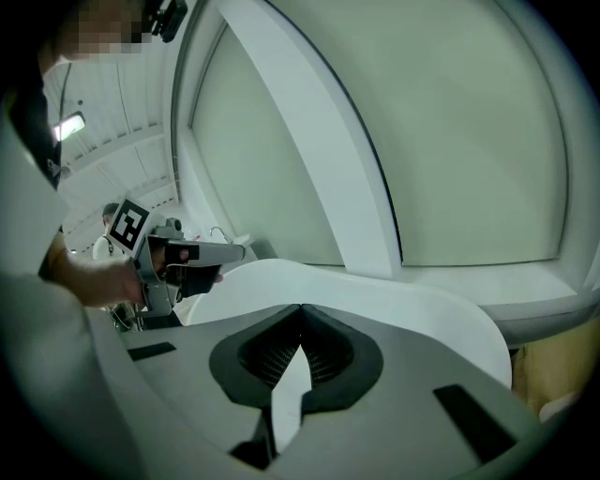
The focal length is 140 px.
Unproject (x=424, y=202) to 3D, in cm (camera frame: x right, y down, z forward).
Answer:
(47.4, -13.5, 43.0)

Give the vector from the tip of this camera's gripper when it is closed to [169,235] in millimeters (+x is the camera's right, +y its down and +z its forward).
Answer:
(-196, -55, 67)

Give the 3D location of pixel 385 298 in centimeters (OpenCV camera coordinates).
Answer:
(34.9, 25.0, 49.8)

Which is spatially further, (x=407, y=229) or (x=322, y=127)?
(x=407, y=229)

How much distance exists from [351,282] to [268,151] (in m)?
0.899

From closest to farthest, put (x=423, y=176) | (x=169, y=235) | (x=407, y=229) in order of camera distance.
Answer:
(x=169, y=235), (x=423, y=176), (x=407, y=229)

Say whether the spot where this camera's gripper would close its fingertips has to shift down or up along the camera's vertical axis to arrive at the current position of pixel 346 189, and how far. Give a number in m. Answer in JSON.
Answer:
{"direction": "up", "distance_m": 0.218}

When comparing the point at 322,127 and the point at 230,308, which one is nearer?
the point at 322,127

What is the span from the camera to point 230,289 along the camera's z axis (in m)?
0.864

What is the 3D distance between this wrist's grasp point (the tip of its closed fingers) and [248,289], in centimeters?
88.2

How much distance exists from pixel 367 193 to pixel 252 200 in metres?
1.049

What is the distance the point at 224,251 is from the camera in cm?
19.9

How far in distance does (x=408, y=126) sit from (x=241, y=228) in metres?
1.801

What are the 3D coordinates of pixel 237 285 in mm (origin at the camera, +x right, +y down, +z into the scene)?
(-424, 328, 888)

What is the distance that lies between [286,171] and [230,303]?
900 millimetres

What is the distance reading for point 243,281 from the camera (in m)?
0.906

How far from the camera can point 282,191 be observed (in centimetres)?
90.9

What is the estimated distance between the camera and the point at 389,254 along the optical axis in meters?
0.479

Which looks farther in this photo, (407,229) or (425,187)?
(407,229)

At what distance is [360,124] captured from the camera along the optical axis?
1.405ft

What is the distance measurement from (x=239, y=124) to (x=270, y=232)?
936 mm

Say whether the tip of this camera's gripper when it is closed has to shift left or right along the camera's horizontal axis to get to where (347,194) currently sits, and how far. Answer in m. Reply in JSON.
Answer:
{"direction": "right", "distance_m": 0.173}

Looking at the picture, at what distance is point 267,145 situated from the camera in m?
0.790

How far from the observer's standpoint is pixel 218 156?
127.2 cm

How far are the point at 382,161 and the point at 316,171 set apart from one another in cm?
26.3

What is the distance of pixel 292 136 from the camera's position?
1.587ft

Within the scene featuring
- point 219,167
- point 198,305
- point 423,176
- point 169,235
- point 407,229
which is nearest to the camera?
point 169,235
